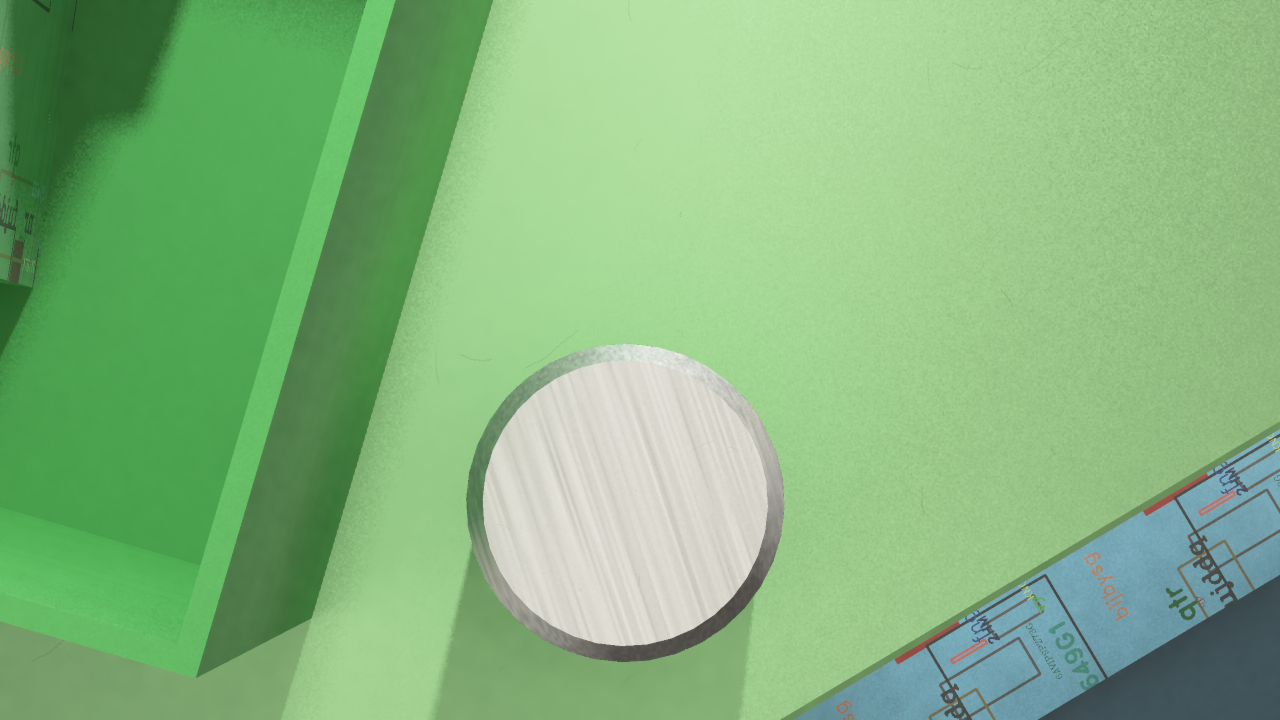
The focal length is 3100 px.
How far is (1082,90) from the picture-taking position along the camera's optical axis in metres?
0.83

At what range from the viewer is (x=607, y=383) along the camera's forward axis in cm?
71.8

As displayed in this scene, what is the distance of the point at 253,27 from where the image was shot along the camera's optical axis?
828 millimetres

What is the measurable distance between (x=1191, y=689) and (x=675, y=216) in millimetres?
822

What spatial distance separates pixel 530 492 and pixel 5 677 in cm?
18.8

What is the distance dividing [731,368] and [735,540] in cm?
11.8

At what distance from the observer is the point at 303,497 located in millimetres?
713

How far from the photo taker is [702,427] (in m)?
0.72

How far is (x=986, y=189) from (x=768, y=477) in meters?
0.15

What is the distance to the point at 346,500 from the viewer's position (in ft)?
2.71

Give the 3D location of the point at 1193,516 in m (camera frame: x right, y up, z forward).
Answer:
(0.316, -0.089, 1.772)

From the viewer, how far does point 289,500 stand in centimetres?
68.4

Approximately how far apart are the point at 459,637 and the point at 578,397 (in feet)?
0.43

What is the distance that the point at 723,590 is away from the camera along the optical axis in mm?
717

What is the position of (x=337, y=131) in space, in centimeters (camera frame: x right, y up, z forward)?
(-5.9, 4.5, 61.0)

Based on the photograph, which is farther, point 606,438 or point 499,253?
point 499,253

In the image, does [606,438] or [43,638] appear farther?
[43,638]

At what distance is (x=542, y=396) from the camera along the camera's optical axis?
2.357 ft

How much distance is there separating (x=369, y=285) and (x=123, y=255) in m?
0.13

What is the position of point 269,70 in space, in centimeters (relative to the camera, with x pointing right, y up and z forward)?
(-9.9, 7.7, 82.8)
